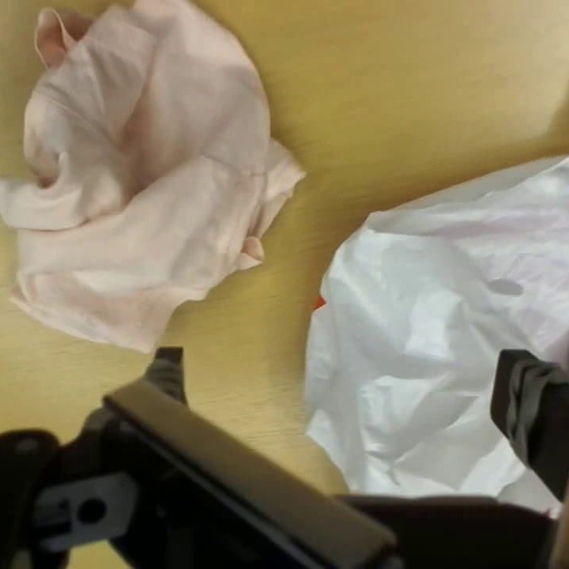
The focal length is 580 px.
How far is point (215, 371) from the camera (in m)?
0.50
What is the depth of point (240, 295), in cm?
46.1
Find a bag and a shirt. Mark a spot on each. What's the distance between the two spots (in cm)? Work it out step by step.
Bag: pixel (419, 339), depth ~ 39.5 cm
Shirt: pixel (150, 174), depth ~ 41.9 cm
Difference across the image ~ 22.0 cm
Depth difference = 41.9 - 39.5 = 2.4 cm
Distance = sqrt(difference across the image**2 + depth difference**2) = sqrt(22.0**2 + 2.4**2) = 22.1 cm
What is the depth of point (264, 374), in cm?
49.2
